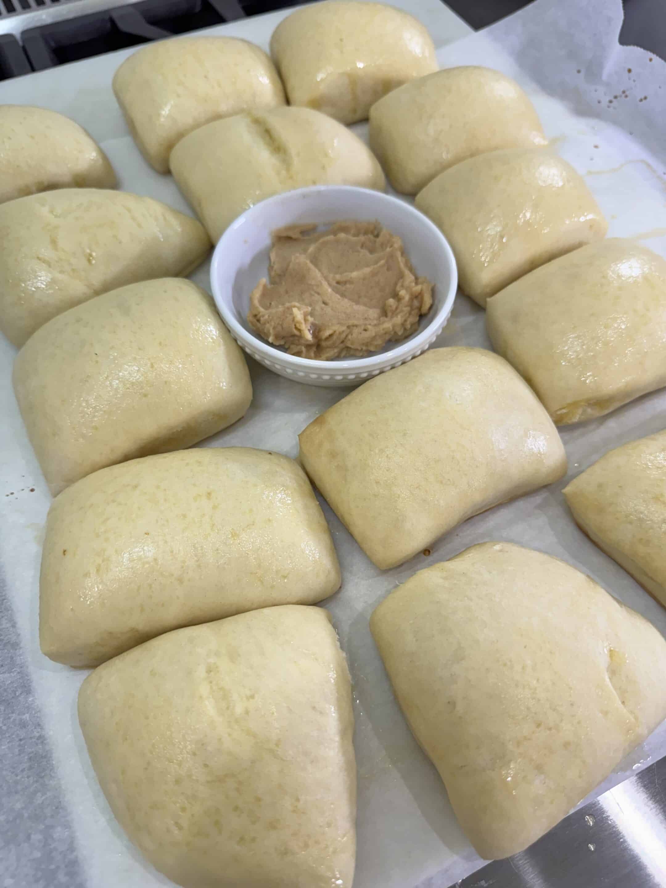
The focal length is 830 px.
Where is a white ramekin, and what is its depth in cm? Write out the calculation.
Location: (324, 209)
Edges: (211, 274), (455, 274)
Size in the image = 455 - 211 = 244 px
Actual size ≈ 8.8 cm
Distance = focal length × actual size / size in the image = 830 × 8.8 / 244 = 29.9 cm
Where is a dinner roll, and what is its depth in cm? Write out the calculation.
Location: (178, 549)
Edges: (42, 589), (319, 509)
Size in the image = √((319 - 42)² + (589 - 509)²) = 288 px
Actual size ≈ 8.5 cm
Distance = focal length × actual size / size in the image = 830 × 8.5 / 288 = 24.5 cm
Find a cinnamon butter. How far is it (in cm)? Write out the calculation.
Location: (338, 290)
Edges: (251, 299), (431, 283)
Size in the image = √((431 - 251)² + (299 - 283)²) = 181 px
Actual size ≈ 6.2 cm
Distance = focal length × actual size / size in the image = 830 × 6.2 / 181 = 28.4 cm
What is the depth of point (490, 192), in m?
0.305
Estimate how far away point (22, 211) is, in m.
0.290
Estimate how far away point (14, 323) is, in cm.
28.9
